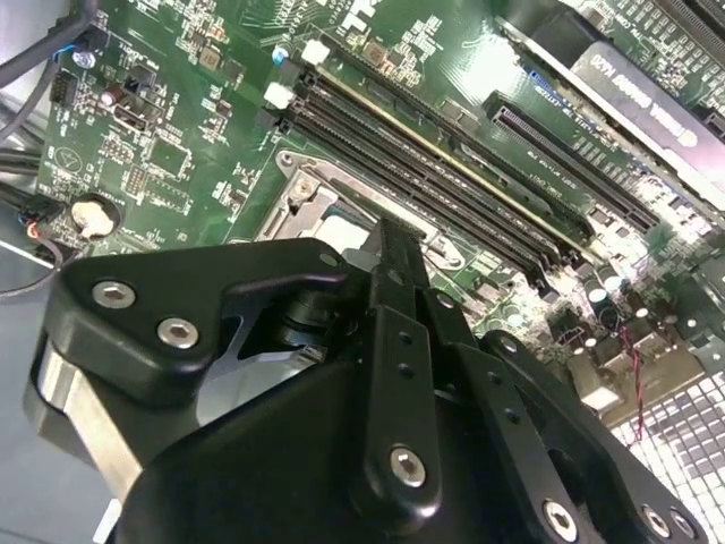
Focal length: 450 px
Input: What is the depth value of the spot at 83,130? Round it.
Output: ~8 inches
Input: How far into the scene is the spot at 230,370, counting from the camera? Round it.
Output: ~4 inches
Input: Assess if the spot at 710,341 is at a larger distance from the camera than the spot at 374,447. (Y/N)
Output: Y
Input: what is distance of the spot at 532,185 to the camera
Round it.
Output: ~8 inches
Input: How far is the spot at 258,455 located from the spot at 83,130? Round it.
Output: ~8 inches
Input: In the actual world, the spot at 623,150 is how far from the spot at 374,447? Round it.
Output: ~7 inches
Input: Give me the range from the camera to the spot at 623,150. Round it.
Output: ~7 inches
